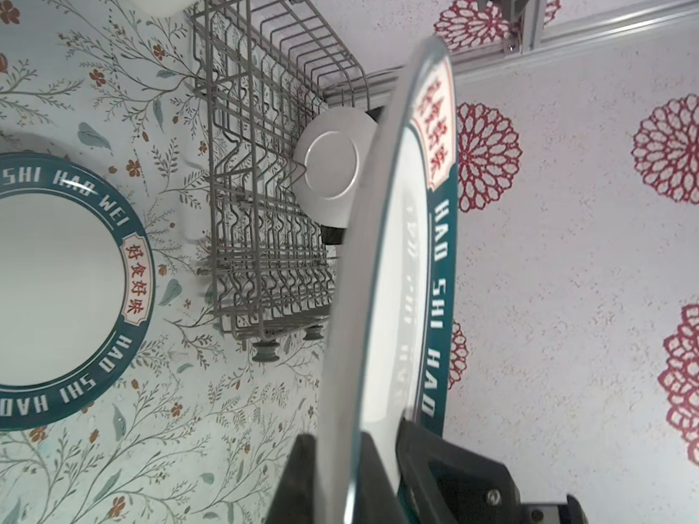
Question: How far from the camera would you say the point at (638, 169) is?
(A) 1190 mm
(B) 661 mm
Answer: B

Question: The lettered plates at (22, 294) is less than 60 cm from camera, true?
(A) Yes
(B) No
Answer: A

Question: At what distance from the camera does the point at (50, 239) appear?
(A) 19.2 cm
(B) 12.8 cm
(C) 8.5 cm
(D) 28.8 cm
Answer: D

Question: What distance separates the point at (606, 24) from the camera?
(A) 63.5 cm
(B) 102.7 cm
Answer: A

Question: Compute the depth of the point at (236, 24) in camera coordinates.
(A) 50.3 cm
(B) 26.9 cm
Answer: A

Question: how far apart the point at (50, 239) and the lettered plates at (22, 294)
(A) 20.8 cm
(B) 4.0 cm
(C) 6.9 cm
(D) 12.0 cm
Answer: B

